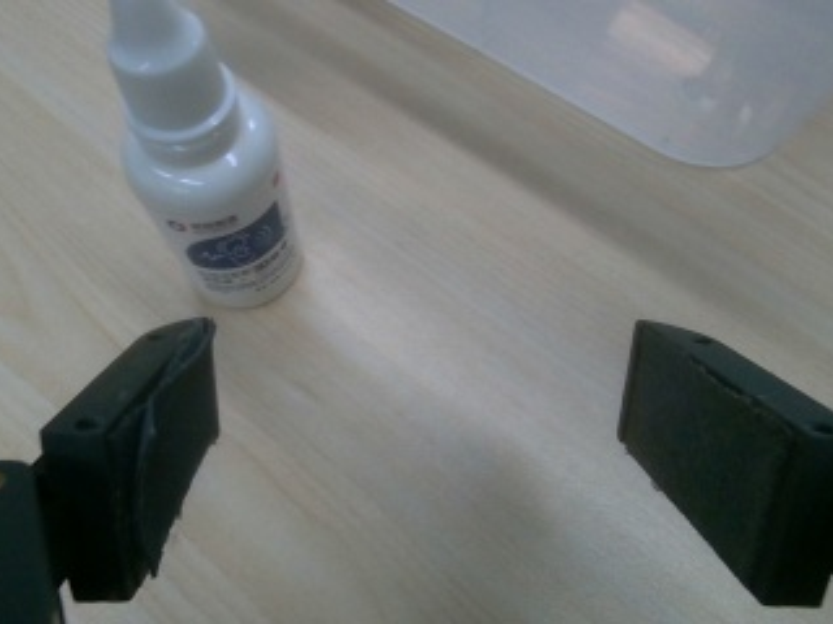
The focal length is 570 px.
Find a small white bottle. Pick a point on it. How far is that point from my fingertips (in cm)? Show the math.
Where the fingertips would meet: at (410, 355), depth ≈ 11.2 cm
Small white bottle: at (199, 152), depth ≈ 10.0 cm
Forward = object depth − fingertip depth = 10.0 − 11.2 = -1.2 cm
Right of the fingertips ≈ -3.8 cm
Down from the fingertips ≈ -3.7 cm
Straight-line distance = √(forward² + right² + down²) = √((-1.2)² + (-3.8)² + (-3.7)²) = 5.4 cm
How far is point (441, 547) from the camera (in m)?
0.13
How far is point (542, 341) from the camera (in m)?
0.15
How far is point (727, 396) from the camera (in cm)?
7.3
